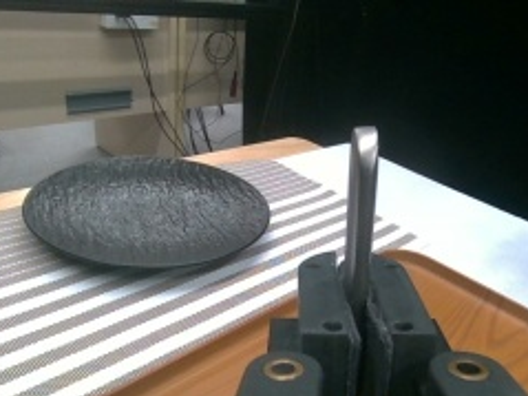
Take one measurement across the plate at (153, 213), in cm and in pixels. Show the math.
Actual size ≈ 20.3 cm
Edge pixels: (23, 212), (268, 212)
Apparent size = 268 − 23 = 245 px
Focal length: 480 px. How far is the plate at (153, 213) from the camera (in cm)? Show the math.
Depth = focal length × actual size / apparent size = 480 × 20.3 / 245 = 39.8 cm
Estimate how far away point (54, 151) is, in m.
2.00
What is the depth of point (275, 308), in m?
0.34
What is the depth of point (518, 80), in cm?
104.6
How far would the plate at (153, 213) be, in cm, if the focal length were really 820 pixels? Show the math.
Depth = focal length × actual size / apparent size = 820 × 20.3 / 245 = 67.9 cm
